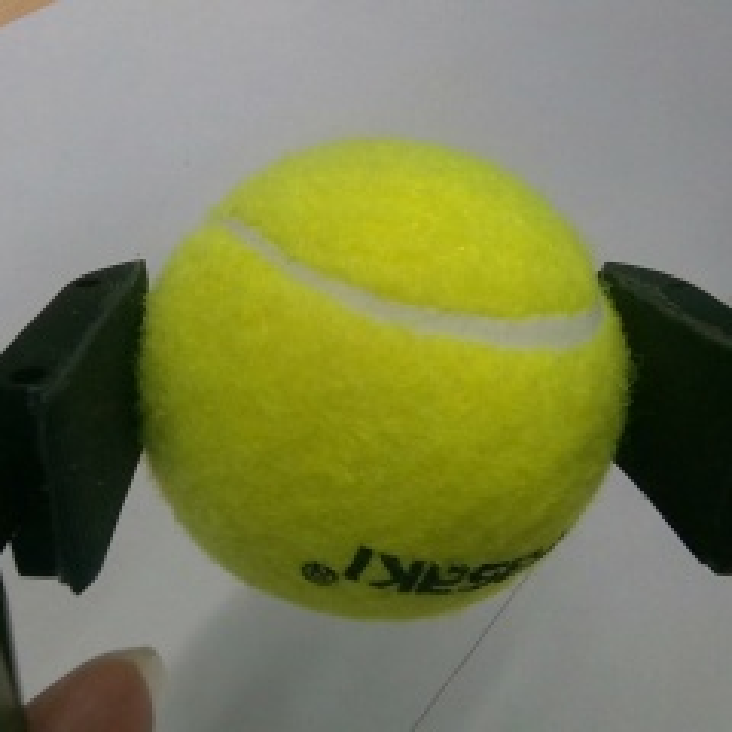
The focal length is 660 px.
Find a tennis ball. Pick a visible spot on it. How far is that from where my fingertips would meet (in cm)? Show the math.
Where the fingertips would meet: at (358, 337), depth ≈ 10.8 cm
Tennis ball: at (385, 346), depth ≈ 7.8 cm
Ahead = object depth - fingertip depth = 7.8 - 10.8 = -3.0 cm
Right of the fingertips ≈ 0.2 cm
Down from the fingertips ≈ 0.2 cm
Total distance = √(ahead² + right² + down²) = √((-3.0)² + 0.2² + 0.2²) = 3.0 cm
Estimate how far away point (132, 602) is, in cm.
18.1
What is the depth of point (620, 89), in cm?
30.7
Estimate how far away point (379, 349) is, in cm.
7.8
